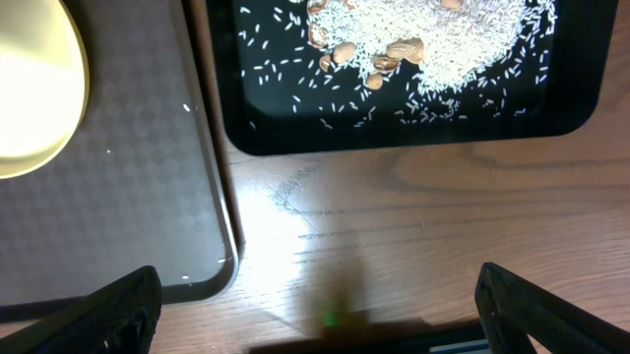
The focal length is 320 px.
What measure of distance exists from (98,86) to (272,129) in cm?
14.3

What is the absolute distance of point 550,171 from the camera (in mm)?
291

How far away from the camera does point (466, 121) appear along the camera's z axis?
0.27 metres

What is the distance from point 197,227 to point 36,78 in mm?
174

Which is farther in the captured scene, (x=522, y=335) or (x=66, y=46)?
(x=66, y=46)

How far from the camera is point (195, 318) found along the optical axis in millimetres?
332

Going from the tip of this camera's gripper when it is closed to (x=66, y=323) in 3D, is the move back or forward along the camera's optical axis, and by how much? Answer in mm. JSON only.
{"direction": "back", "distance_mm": 33}

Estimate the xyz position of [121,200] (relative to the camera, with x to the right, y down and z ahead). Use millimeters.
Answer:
(-172, 22, 286)

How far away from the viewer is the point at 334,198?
0.963 ft

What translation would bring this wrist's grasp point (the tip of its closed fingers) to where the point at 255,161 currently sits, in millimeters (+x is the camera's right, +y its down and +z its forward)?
(-50, -47, 186)

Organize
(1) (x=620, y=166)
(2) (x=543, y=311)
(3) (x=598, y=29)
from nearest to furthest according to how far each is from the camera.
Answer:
(2) (x=543, y=311) → (3) (x=598, y=29) → (1) (x=620, y=166)

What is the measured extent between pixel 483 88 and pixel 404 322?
0.808 ft

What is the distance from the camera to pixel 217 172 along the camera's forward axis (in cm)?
27.2

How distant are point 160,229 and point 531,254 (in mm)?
362

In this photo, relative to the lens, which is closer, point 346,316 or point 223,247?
point 223,247

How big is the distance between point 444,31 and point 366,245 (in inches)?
7.75

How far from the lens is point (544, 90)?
265 millimetres

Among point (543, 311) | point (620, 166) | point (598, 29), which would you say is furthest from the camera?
point (620, 166)

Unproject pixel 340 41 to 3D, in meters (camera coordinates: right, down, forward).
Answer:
(0.022, -0.104, 0.248)

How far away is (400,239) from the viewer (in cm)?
30.9

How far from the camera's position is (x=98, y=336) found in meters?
0.07

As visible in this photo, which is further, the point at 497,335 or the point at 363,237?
the point at 363,237

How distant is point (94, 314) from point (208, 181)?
0.722 ft

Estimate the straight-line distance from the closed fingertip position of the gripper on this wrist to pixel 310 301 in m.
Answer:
0.25

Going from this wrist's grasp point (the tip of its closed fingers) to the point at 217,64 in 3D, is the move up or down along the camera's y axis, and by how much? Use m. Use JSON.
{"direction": "up", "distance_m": 0.111}

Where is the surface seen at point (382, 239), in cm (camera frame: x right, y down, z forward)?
(6.8, 6.2, 30.8)

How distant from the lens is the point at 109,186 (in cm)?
28.2
